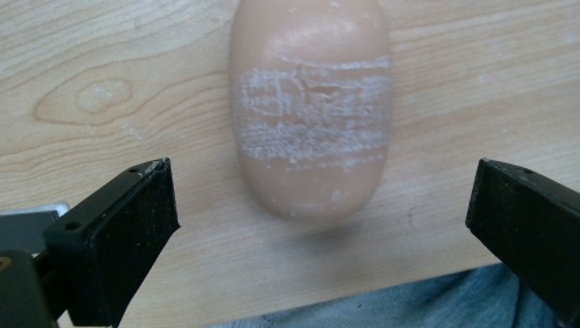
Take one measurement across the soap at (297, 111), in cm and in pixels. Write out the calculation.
True size ≈ 5.4 cm
Opposite edges: (233, 111), (390, 111)
Apparent size = 390 - 233 = 157 px
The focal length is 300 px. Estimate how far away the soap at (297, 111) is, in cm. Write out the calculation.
Depth = focal length × true size / apparent size = 300 × 5.4 / 157 = 10.3 cm
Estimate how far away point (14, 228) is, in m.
0.14
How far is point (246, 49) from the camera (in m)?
0.10
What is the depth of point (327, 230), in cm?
14.0
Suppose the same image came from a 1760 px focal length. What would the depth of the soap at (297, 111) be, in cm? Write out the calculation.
Depth = focal length × true size / apparent size = 1760 × 5.4 / 157 = 60.5 cm
